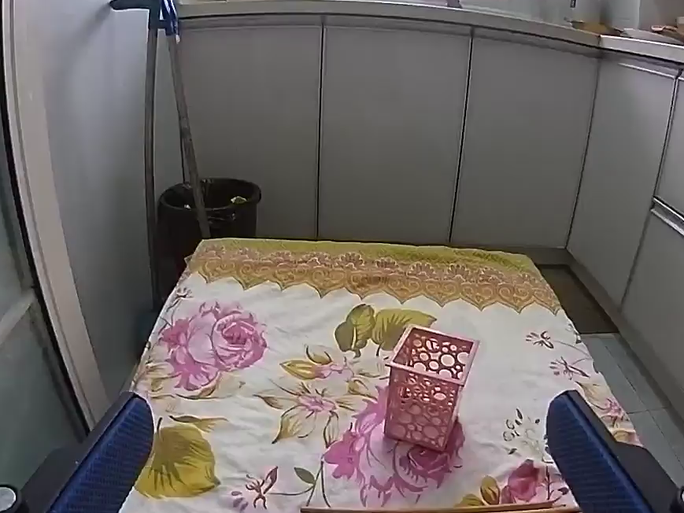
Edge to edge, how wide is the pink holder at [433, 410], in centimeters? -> ~7.0 cm.
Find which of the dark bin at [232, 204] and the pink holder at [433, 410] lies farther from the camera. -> The dark bin.
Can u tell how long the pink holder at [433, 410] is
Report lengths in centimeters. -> ~12.2 cm.
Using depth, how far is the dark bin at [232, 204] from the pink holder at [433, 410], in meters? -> ~0.794 m.
